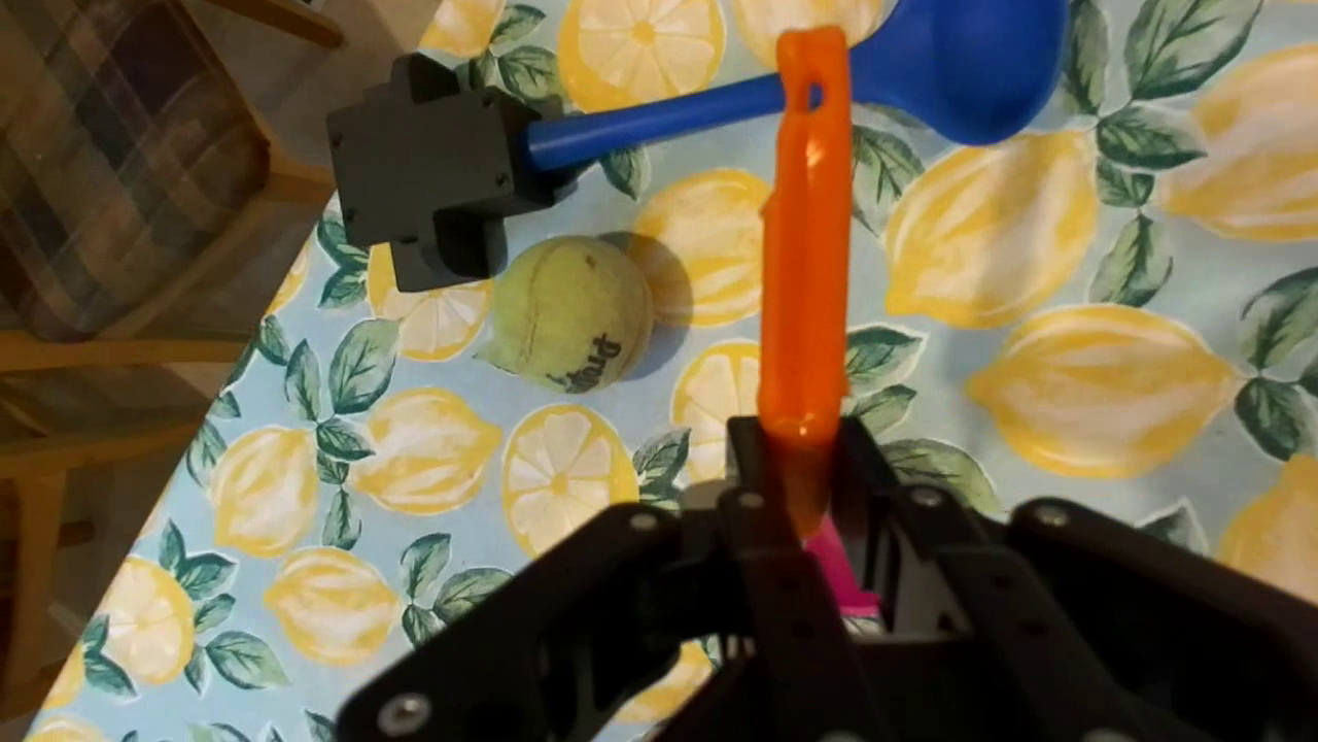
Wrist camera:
Which vertical edge of the frame is not the closest one to the blue ladle, left or right?
Left
For a person standing opposite the camera and facing it, which side of the blue ladle is the tennis ball on from their point of view, right or left?
Right
With x increasing toward the image's left edge, which of the tennis ball or the long glossy orange handle has the larger x?
The tennis ball
